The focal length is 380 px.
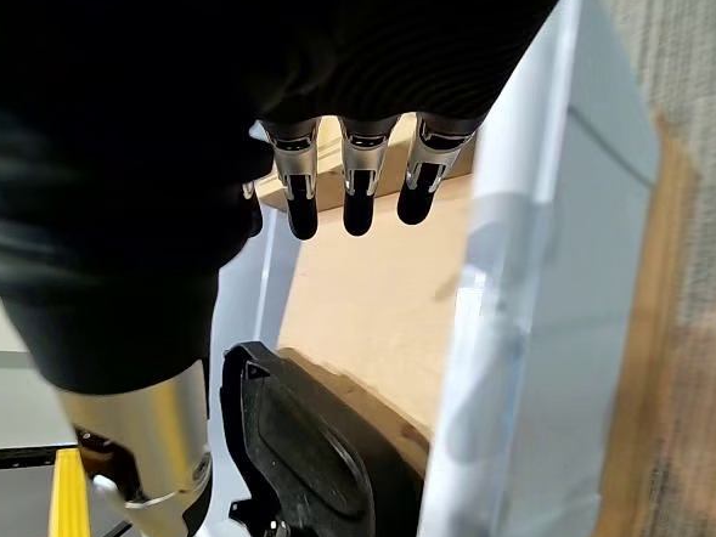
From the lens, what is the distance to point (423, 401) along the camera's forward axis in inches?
10.26

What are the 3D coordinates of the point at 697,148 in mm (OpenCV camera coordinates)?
(394, -138, 475)

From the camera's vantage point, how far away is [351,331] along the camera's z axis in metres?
0.330

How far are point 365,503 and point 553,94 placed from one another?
0.764ft

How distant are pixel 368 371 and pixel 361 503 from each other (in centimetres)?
10.0

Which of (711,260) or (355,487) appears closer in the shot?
(355,487)

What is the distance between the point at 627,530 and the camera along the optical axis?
0.425m

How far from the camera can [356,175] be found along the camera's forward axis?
143mm

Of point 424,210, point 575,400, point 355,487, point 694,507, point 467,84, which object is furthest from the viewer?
point 694,507

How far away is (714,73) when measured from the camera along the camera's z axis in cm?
47.3

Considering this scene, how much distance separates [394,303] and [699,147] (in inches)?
17.39

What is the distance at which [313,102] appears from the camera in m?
0.083

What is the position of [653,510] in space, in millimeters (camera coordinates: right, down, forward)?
(344, 283, 442)

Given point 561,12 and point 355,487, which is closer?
point 561,12

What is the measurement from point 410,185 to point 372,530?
0.201 meters

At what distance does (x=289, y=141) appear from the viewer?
12.3 centimetres

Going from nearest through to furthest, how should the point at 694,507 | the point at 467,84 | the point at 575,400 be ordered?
the point at 467,84, the point at 575,400, the point at 694,507

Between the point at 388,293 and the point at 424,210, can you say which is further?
the point at 388,293

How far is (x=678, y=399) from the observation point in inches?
17.63

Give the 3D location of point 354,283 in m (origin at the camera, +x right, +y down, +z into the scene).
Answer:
(-0.003, 0.014, 0.335)

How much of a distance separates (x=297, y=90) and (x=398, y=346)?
240 mm

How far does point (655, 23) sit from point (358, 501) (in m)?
0.656

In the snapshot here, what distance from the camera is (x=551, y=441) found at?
0.266 metres
